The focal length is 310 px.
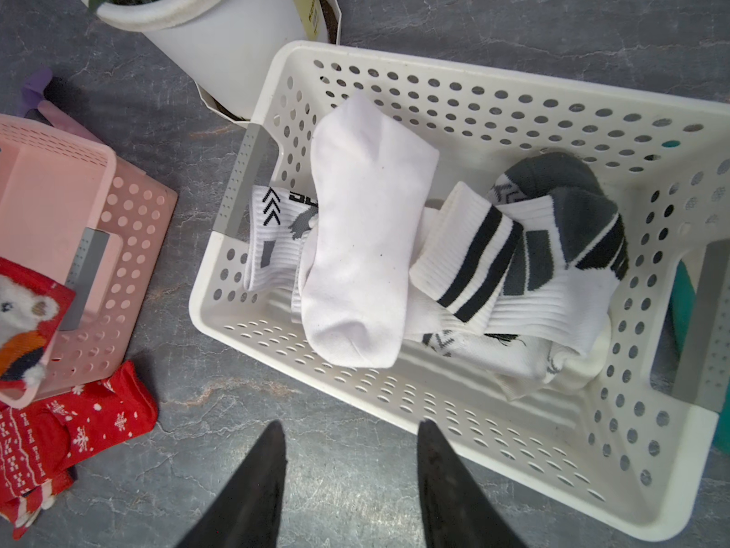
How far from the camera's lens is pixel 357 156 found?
20.7cm

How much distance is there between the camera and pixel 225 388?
0.285 meters

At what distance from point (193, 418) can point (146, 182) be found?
0.212m

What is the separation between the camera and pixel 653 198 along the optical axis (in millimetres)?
225

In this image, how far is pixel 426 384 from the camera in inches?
9.78

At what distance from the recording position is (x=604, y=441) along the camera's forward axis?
0.201 m

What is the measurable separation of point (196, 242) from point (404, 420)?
26.0 cm

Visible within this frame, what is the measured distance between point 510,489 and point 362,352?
0.527 ft

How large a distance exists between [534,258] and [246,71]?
0.814 feet

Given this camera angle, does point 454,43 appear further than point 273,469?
Yes

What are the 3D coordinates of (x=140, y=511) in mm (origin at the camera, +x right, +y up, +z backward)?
(-214, -210, -284)

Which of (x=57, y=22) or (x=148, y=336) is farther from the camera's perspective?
(x=57, y=22)

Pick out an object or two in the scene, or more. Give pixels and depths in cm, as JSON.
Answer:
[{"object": "white basket", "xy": [525, 474], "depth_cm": 16.5}]

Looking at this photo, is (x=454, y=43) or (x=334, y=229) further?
(x=454, y=43)

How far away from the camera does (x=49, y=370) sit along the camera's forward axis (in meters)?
0.233

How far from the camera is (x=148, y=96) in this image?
341 millimetres

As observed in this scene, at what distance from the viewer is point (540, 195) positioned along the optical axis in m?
0.218

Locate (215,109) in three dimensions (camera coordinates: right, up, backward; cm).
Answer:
(-15.6, 15.9, -30.5)
